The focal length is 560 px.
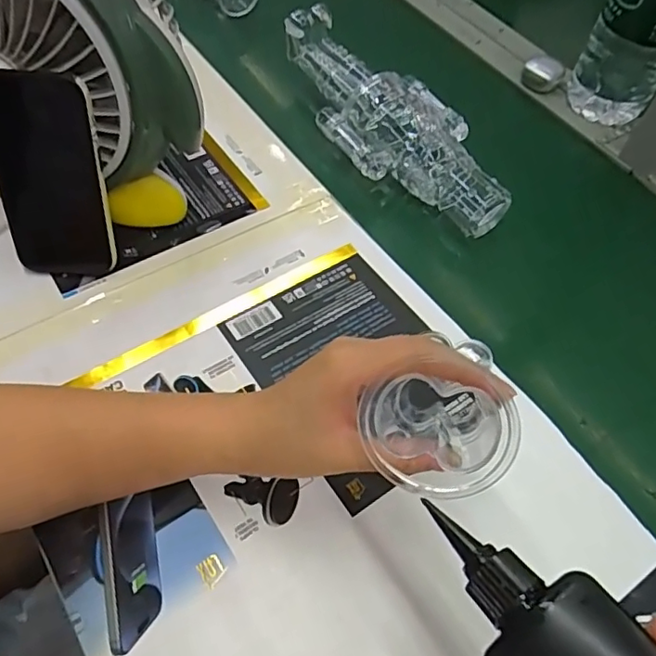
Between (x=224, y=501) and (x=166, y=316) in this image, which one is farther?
(x=166, y=316)

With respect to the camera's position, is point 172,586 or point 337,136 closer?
point 172,586

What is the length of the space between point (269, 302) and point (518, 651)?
313 mm

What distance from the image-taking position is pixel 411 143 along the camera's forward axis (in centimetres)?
52.3

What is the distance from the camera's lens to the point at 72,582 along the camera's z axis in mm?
338

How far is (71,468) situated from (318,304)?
0.740ft

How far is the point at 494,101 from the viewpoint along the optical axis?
73.4 centimetres

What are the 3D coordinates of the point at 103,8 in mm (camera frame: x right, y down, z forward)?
(-146, -208, 369)

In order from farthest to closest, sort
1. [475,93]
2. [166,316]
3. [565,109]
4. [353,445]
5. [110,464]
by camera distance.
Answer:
1. [475,93]
2. [565,109]
3. [166,316]
4. [110,464]
5. [353,445]

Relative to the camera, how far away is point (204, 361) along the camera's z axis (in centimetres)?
42.8

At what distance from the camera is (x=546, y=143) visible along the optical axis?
0.74 metres

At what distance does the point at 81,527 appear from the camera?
0.36m

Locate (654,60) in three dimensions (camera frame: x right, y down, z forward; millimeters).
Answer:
(344, -281, 600)

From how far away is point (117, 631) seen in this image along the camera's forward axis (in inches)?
12.86

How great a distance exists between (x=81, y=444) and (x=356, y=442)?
157 millimetres

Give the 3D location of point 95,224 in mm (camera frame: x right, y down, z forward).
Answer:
(-303, -135, 732)

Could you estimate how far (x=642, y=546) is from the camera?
0.38 meters

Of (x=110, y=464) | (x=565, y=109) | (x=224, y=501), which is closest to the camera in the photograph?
(x=110, y=464)

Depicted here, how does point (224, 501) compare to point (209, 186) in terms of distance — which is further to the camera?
point (209, 186)

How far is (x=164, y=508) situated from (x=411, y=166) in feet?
1.19

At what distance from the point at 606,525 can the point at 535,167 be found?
53.2cm

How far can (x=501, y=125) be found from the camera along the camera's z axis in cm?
75.5

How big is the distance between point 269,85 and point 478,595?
2.829ft
